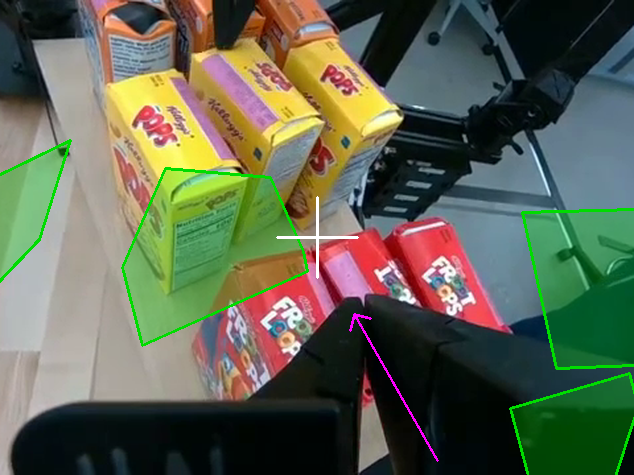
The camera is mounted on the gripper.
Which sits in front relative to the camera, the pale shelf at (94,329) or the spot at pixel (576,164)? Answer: the pale shelf at (94,329)
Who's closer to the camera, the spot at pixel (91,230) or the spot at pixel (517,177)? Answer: the spot at pixel (91,230)
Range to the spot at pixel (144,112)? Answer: 21.1 cm
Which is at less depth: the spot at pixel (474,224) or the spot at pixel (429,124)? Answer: the spot at pixel (429,124)
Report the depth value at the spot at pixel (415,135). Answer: 65.9 cm
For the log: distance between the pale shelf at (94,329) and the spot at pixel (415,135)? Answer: 50.6 cm
